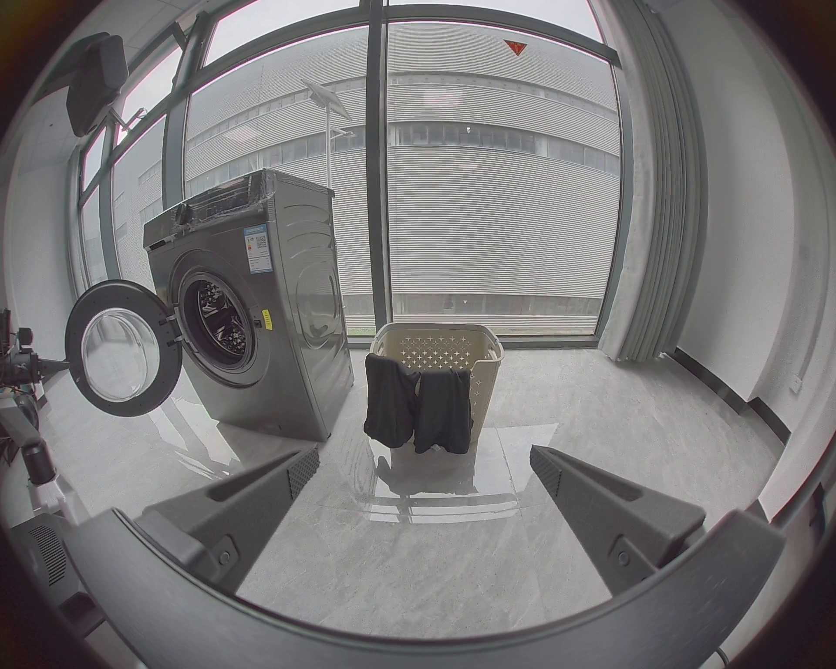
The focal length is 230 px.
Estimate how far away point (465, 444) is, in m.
0.622
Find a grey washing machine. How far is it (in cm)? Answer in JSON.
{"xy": [242, 258], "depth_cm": 44.4}
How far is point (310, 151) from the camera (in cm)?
91.3
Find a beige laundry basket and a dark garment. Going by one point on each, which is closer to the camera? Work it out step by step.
Beige laundry basket: at (422, 347), depth ≈ 83.6 cm
Dark garment: at (390, 414), depth ≈ 58.2 cm
Compare the depths: 58.2 < 83.6
Answer: dark garment
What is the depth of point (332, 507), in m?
0.517
